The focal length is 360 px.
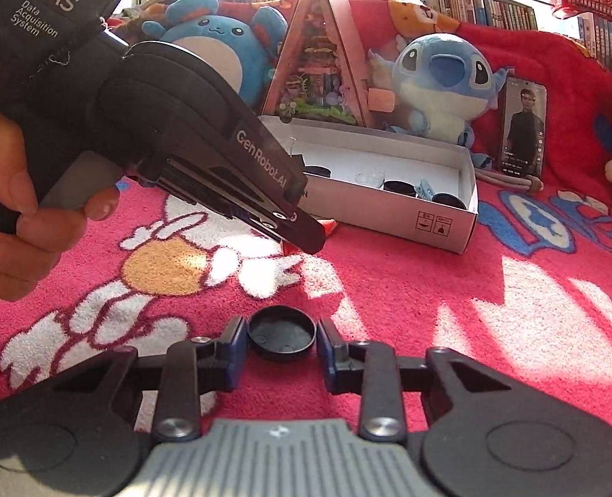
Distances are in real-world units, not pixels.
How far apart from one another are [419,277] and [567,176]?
41.8 cm

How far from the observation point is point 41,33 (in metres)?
0.070

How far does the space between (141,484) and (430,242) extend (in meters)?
0.258

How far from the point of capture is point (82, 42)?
0.080m

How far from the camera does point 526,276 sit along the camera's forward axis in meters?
0.237

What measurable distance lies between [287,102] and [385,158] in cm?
18.3

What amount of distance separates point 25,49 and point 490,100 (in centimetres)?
51.2

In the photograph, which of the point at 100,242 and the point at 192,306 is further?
the point at 100,242

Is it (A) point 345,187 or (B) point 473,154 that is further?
(B) point 473,154

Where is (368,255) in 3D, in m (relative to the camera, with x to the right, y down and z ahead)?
(0.044, 0.005, 0.253)

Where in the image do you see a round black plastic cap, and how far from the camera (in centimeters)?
(281, 333), 15.4 centimeters

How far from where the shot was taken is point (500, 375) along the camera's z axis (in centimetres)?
7.4

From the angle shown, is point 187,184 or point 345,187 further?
point 345,187

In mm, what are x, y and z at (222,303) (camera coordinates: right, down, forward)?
(-46, 31, 195)

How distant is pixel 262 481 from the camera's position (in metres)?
0.045

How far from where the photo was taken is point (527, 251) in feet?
0.883

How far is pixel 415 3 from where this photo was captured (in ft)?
1.552

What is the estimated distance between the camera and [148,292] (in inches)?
7.71
